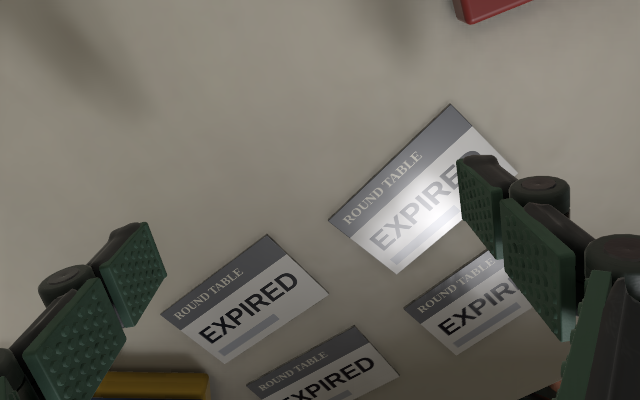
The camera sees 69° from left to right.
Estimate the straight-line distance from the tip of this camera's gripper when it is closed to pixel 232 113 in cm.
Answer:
8.3

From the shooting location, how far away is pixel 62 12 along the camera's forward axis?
0.660 ft

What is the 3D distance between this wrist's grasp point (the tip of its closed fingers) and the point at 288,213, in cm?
8.1

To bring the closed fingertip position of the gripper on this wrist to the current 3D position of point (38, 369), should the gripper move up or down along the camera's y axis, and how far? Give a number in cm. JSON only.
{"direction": "down", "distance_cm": 3.0}

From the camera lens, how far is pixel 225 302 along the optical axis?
274 mm

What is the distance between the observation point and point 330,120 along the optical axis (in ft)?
0.742

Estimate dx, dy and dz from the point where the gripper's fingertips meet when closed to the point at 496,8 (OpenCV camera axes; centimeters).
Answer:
(7.6, -8.8, 1.8)

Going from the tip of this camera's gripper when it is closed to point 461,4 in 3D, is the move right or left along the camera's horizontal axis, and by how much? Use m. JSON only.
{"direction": "right", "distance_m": 0.063}

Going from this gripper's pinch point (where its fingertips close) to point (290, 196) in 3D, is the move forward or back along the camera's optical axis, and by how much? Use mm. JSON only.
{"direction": "forward", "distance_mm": 75}

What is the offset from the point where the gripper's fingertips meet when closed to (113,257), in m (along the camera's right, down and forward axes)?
(-0.061, 0.008, -0.018)

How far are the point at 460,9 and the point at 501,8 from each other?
0.016 m

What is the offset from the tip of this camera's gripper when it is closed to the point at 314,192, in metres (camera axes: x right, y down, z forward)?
(0.003, -0.015, 0.074)

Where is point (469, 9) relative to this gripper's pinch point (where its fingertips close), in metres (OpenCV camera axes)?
(0.065, -0.087, 0.018)

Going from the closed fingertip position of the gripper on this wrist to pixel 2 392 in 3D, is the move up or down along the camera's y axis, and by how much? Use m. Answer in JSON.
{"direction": "down", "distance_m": 0.029}

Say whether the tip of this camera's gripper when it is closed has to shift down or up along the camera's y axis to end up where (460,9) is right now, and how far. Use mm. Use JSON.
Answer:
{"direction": "up", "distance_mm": 89}

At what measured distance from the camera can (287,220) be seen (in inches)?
9.91

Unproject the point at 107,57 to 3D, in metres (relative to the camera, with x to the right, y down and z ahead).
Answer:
(-0.095, -0.064, 0.210)

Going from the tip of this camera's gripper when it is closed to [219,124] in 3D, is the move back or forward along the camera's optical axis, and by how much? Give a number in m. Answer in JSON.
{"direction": "forward", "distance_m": 0.056}
